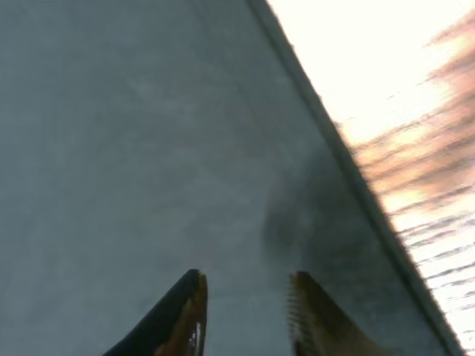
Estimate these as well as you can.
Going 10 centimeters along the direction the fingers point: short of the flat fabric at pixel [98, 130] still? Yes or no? no
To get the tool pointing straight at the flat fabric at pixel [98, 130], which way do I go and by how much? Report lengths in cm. left by 6.3 centimeters, up by 2.1 centimeters
